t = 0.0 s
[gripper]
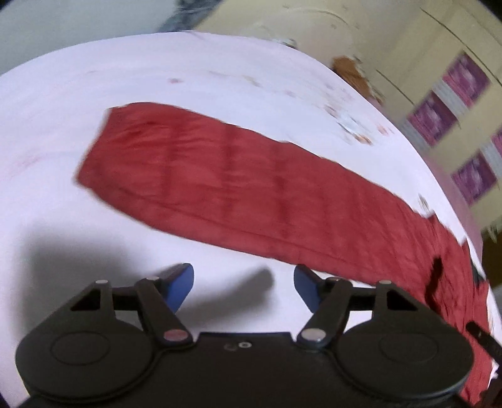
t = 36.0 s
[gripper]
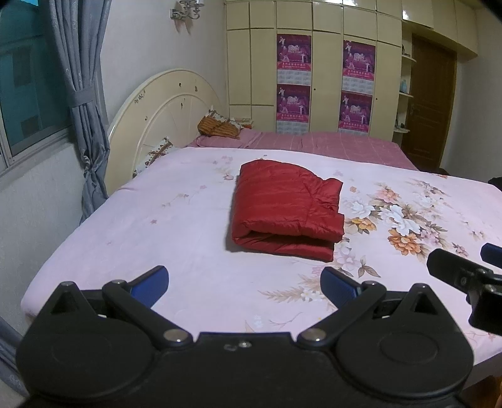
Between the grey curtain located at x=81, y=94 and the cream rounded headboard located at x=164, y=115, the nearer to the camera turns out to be the grey curtain.
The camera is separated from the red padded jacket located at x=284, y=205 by 469 mm.
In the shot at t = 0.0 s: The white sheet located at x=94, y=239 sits 129 mm from the camera.
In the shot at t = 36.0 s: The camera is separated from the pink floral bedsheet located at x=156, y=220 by 546 mm.
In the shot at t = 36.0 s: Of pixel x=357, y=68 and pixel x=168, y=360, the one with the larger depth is pixel x=357, y=68.
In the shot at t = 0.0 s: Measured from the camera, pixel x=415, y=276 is 222 mm away.
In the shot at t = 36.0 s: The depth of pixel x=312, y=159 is 869 mm.
